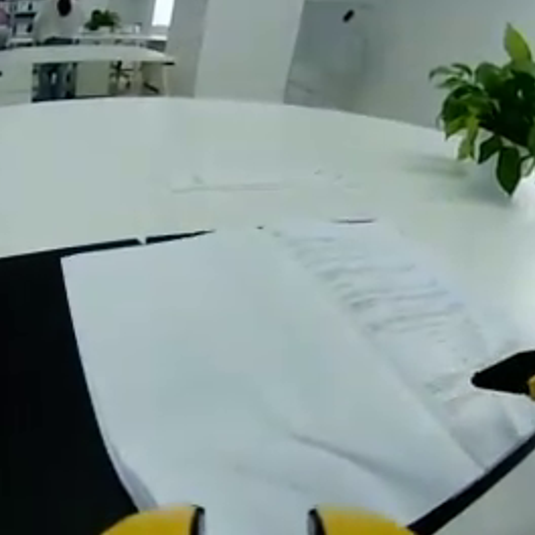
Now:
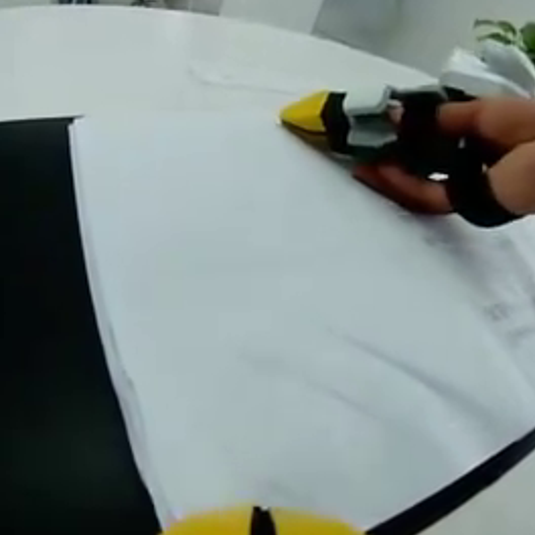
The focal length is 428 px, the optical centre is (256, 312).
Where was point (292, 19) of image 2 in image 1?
[263, 86]
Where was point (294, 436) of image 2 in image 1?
[255, 516]
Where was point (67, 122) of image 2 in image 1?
[60, 256]
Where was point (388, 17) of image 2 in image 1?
[356, 62]
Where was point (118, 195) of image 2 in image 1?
[110, 328]
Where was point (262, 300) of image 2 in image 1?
[229, 411]
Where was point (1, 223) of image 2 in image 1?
[20, 362]
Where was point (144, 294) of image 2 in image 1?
[139, 417]
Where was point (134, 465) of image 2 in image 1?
out of view
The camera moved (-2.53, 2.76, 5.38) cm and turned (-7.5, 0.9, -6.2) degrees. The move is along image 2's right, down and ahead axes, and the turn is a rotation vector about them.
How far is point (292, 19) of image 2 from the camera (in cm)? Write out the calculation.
Match in image 1: (263, 86)
Lens distortion: too large to triangulate
Depth ≈ 247.3 cm
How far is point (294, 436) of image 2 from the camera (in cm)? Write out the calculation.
Match in image 1: (255, 516)
Lens distortion: too large to triangulate
Depth ≈ 14.2 cm
